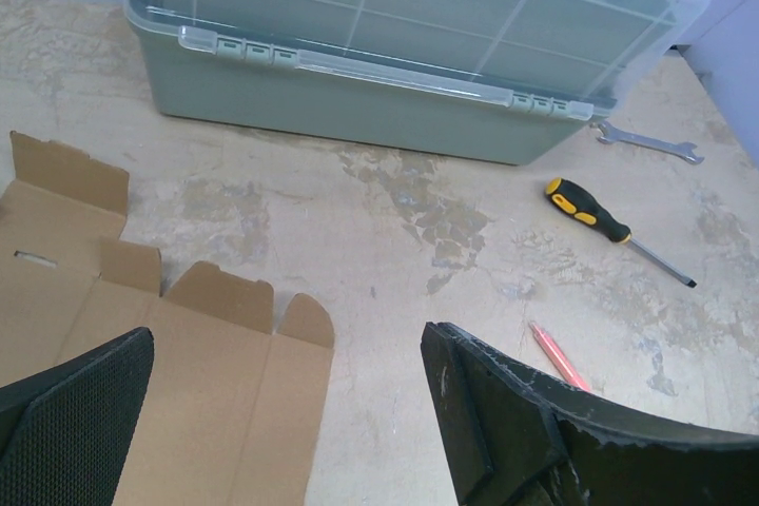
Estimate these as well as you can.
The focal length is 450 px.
From the camera's perspective, if the gripper moves sideways to knock the screwdriver at pixel (567, 195) aside, is the gripper side closest to the screwdriver at pixel (567, 195) its right or left?
(1) left
(2) right
Answer:
(2) right
With the picture turned half a revolution, where would the gripper lie relative to the screwdriver at pixel (567, 195), right or left?
(1) right
(2) left
Answer:
(1) right
